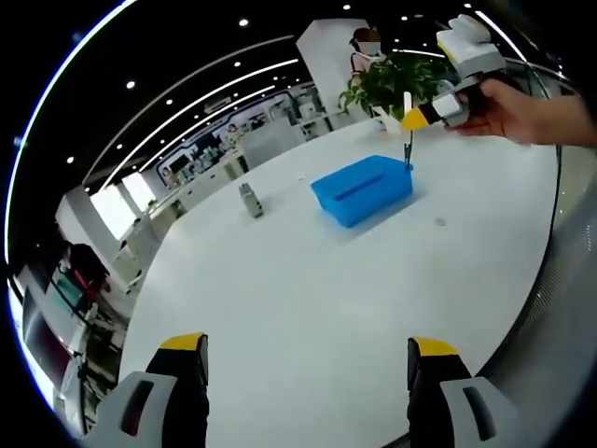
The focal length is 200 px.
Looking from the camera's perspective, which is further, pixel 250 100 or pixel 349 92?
pixel 250 100

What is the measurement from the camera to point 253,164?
1.544 m

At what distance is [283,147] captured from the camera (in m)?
1.626

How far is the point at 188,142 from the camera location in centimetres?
404.0

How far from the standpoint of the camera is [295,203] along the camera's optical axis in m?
0.460

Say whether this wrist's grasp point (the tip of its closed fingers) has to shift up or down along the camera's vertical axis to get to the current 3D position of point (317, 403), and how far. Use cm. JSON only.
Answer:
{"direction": "down", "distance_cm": 9.4}

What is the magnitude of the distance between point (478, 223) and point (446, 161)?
9.49 inches

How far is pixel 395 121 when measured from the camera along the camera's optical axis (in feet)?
1.927

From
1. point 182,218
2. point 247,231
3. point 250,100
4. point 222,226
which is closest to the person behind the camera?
point 247,231

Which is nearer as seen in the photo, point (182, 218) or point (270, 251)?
point (270, 251)

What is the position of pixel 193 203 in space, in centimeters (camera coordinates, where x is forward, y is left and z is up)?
(238.2, 163.1, 54.6)

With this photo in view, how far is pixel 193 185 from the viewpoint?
7.481 ft

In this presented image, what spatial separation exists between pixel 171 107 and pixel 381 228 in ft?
16.769

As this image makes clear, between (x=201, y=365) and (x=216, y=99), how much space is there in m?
6.126

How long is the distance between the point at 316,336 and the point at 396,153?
52.3 centimetres

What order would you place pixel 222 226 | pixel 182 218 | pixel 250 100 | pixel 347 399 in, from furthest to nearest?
pixel 250 100 → pixel 182 218 → pixel 222 226 → pixel 347 399

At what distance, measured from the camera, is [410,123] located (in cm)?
19.1

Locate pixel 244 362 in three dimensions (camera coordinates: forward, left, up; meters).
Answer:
(0.201, 0.080, -0.147)

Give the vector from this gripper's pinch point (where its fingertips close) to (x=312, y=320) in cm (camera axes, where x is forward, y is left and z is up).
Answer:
(10.3, 0.0, -3.3)

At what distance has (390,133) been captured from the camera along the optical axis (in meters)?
0.667

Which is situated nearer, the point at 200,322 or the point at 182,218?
the point at 200,322

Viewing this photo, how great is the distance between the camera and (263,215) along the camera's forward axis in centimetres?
48.3

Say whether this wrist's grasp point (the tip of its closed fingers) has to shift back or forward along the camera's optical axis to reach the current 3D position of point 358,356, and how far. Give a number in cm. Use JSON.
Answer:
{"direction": "forward", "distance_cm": 5.1}

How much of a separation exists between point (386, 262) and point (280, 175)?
577mm

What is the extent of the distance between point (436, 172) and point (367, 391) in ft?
1.388

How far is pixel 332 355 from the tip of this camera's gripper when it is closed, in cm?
8.6

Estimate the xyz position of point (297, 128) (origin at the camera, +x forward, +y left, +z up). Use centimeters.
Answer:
(239.4, 17.7, 158.2)
